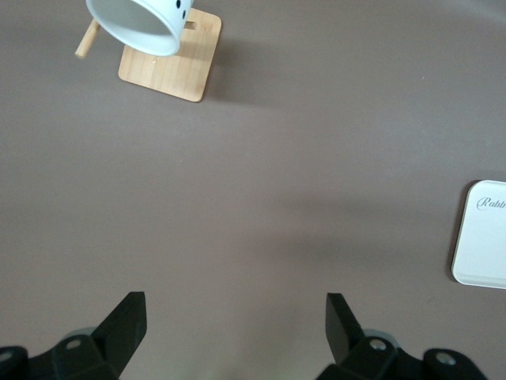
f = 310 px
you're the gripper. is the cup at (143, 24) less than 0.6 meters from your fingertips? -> Yes.
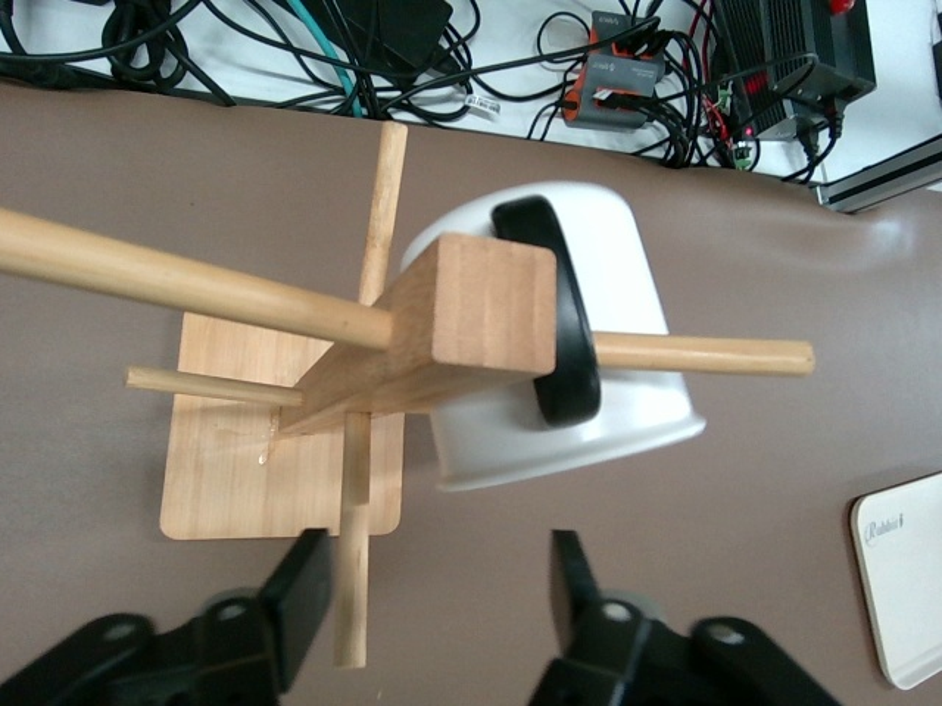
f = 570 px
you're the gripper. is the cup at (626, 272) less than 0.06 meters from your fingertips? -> No.
